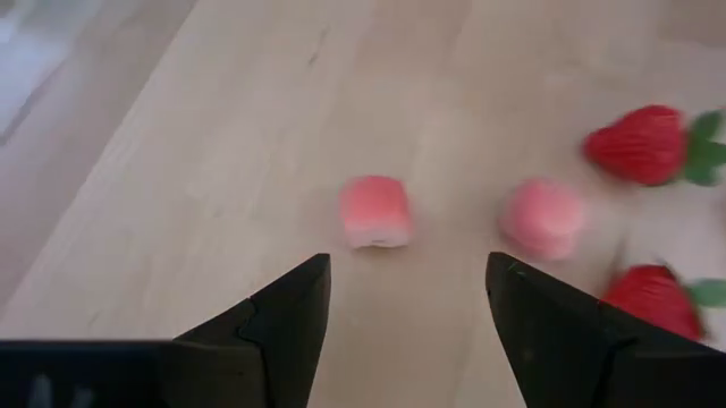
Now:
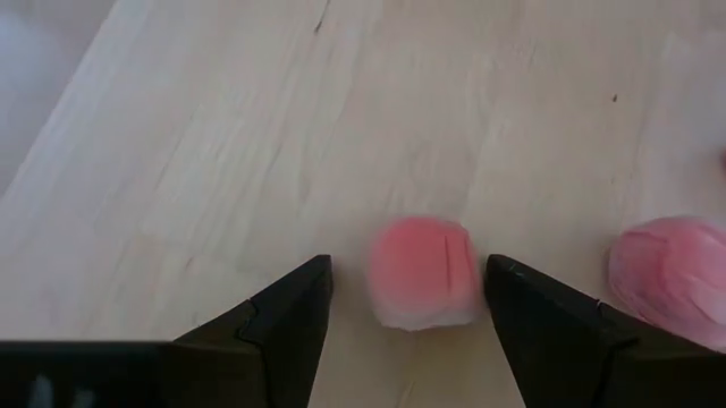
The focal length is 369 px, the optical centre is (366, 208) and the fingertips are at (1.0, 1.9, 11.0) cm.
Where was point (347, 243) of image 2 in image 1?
[325, 200]
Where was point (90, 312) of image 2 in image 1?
[149, 247]
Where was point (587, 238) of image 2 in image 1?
[487, 192]
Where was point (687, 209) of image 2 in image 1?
[553, 175]
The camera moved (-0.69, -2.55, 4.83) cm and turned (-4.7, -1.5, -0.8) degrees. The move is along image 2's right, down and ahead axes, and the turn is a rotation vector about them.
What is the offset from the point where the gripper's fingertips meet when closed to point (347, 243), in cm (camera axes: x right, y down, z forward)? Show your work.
Same point in image 1: (325, 200)
Lens distortion: small
Without the rotation = (325, 200) rotated by (4.7, 1.5, 0.8) degrees = (335, 169)
Disparity in y = 169 - 243 = -74 px
Pixels from centre = 169 - 208 = -39 px
Depth = (focal length * move down - pixels from centre * move ahead) / disparity = (369 * (-2.55) - (-39) * 4.83) / (-74) = (-940.95 - (-188.37)) / (-74) = -752.58 / (-74) = 10.2 cm
Right of the camera = (x - centre x) * depth / focal length = (347 - 366) * 10.2 / 369 = -0.5 cm
Down from the camera = (y - centre y) * depth / focal length = (243 - 208) * 10.2 / 369 = 1.0 cm
From the fingertips = (right, down, depth) - fingertips = (-0.5, 1.0, 10.2) - (1.0, 1.9, 11.0) = (-1.5, -0.9, -0.8) cm
Between the fingers? maybe
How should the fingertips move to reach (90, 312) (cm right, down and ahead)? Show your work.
Same point in image 1: (149, 247)
Lens distortion: small
Without the rotation = (149, 247) rotated by (4.7, 1.5, 0.8) degrees = (163, 213)
Disparity in y = 213 - 312 = -99 px
Pixels from centre = 213 - 208 = 5 px
Depth = (focal length * move down - pixels from centre * move ahead) / disparity = (369 * (-2.55) - 5 * 4.83) / (-99) = (-940.95 - 24.15) / (-99) = -965.1 / (-99) = 9.7 cm
Right of the camera = (x - centre x) * depth / focal length = (90 - 366) * 9.7 / 369 = -7.3 cm
Down from the camera = (y - centre y) * depth / focal length = (312 - 208) * 9.7 / 369 = 2.7 cm
From the fingertips = (right, down, depth) - fingertips = (-7.3, 2.7, 9.7) - (1.0, 1.9, 11.0) = (-8.3, 0.8, -1.3) cm
Between the fingers? no
